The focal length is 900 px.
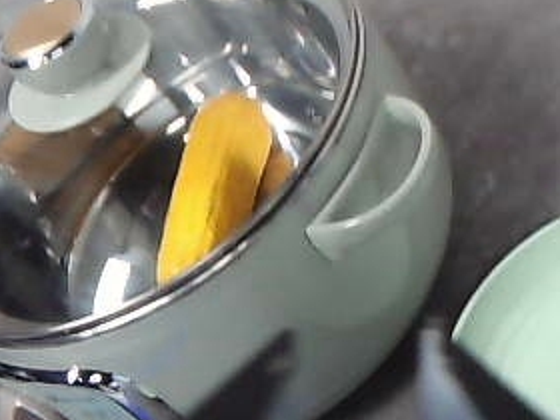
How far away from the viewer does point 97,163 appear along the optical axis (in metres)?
0.531

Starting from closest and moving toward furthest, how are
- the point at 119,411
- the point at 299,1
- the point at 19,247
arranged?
1. the point at 119,411
2. the point at 299,1
3. the point at 19,247

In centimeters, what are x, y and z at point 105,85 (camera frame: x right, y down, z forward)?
(-7.4, -5.3, 39.0)

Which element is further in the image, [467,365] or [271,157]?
[271,157]

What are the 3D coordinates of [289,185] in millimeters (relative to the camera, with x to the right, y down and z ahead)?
(4, -10, 349)

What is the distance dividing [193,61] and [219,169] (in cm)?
9.4

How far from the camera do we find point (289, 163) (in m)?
0.505

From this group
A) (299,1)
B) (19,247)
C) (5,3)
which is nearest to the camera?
(299,1)

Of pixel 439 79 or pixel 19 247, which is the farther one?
pixel 439 79

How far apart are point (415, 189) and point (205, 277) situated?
0.283 ft

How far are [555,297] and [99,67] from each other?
0.230 metres

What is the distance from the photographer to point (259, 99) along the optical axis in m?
0.520

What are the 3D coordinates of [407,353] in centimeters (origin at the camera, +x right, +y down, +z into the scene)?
(6.3, 7.1, 44.5)

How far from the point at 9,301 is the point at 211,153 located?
12.0cm

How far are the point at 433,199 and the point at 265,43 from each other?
15.5 cm

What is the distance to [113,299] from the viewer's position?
509mm

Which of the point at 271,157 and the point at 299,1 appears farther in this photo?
the point at 271,157

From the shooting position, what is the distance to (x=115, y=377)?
0.374 metres

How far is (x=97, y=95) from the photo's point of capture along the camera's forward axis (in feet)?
1.277

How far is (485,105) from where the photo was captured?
517 millimetres

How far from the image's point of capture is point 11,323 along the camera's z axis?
15.70 inches

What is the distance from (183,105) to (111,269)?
10.4 centimetres

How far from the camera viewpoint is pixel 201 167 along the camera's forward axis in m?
0.462
